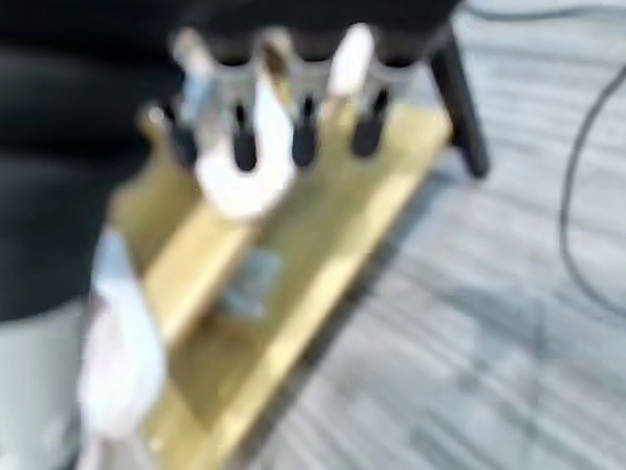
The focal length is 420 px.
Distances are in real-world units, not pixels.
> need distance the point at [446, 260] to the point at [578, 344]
17.9 cm.
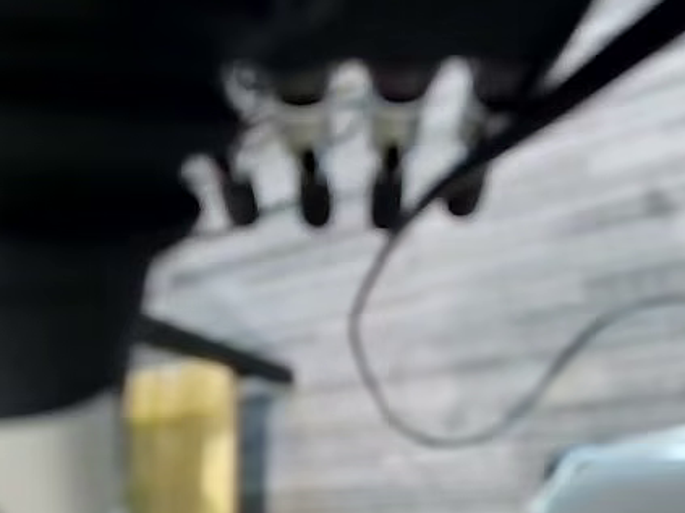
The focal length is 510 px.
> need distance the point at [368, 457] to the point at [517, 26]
62.8 cm.
